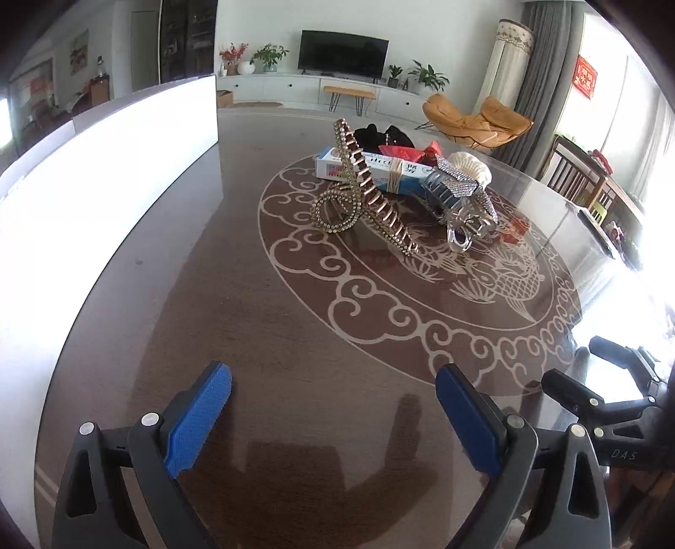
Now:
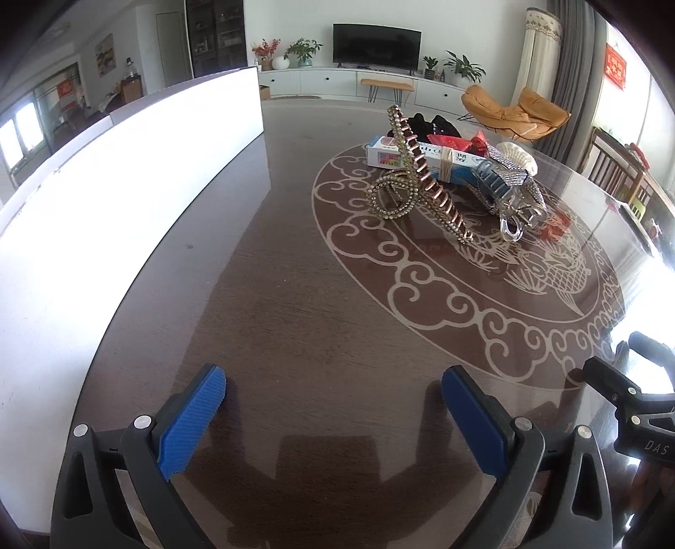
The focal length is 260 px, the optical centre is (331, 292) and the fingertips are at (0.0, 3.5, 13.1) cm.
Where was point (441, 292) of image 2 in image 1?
[383, 305]
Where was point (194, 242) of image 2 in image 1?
[144, 258]
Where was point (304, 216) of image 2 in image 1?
[249, 231]
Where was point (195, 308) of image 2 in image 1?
[145, 326]
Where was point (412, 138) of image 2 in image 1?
[357, 152]
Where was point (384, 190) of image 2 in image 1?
[329, 204]
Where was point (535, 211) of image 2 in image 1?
[484, 222]
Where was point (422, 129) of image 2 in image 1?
[374, 139]
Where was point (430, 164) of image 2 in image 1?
[377, 177]
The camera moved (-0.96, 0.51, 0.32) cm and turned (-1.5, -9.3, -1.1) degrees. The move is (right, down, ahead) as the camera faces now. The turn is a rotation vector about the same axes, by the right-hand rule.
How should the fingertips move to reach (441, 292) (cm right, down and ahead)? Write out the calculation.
Same point in image 1: (383, 305)
Lens distortion: too large to triangulate
Depth by eye ≈ 14.7 cm
Right of the camera ≈ 6.7 cm
Down from the camera ≈ 0.0 cm
From the fingertips = (right, down, depth) − fingertips = (6.7, 0.0, 14.7) − (0.0, 3.5, 13.1) = (6.7, -3.5, 1.6) cm
Between the fingers? no
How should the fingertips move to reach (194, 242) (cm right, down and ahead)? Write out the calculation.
Same point in image 1: (144, 258)
Lens distortion: too large to triangulate
Depth by eye ≈ 17.3 cm
Right of the camera ≈ -10.2 cm
Down from the camera ≈ -3.8 cm
From the fingertips = (right, down, depth) − fingertips = (-10.2, -3.8, 17.3) − (0.0, 3.5, 13.1) = (-10.2, -7.3, 4.2) cm
Between the fingers? no
